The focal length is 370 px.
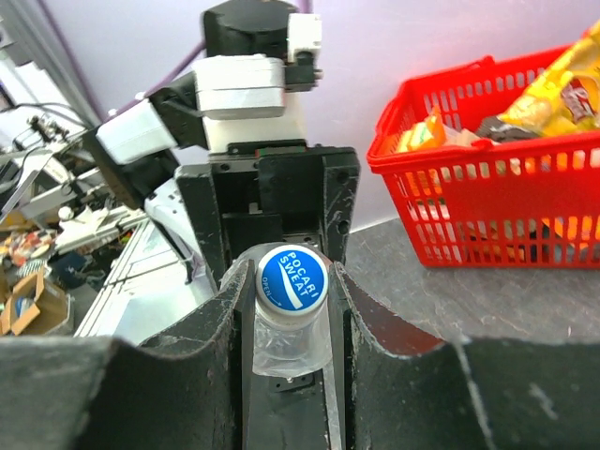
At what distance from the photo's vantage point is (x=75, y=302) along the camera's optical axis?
2589mm

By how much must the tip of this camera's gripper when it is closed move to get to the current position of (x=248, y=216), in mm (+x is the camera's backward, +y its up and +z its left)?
(-106, 25, 32)

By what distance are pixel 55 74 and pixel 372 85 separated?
579mm

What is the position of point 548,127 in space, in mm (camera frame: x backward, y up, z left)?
(-580, 157, -400)

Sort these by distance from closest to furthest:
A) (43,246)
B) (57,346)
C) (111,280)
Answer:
1. (57,346)
2. (111,280)
3. (43,246)

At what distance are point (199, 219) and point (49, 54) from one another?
62.0 cm

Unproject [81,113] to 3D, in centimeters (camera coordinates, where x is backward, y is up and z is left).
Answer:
(-68.6, 21.2, 41.0)

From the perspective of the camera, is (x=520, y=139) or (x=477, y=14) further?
(x=477, y=14)

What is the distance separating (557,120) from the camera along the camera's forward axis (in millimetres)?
578

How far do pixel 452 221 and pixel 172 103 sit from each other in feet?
1.348

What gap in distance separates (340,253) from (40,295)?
2636mm

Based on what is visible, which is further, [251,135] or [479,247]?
[479,247]

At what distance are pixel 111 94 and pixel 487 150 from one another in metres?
0.660

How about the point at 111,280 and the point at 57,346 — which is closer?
the point at 57,346

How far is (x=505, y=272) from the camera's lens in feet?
1.863

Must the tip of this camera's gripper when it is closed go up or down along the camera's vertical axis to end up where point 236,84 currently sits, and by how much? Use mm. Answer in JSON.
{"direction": "up", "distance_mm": 85}

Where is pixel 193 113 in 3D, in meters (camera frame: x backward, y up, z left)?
(-0.308, 0.094, 0.088)

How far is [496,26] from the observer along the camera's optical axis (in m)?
0.655

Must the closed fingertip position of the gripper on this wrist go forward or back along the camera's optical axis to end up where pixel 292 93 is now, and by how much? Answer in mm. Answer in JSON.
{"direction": "forward", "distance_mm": 57}

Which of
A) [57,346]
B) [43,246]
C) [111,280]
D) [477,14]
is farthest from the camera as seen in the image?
[43,246]

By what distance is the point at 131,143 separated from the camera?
43.9 cm

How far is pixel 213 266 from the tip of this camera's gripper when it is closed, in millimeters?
101

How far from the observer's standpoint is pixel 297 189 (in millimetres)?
240

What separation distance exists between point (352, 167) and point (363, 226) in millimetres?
636

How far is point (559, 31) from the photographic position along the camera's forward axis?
0.657 meters

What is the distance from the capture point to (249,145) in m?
0.227

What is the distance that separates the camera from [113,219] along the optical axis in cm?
131.7
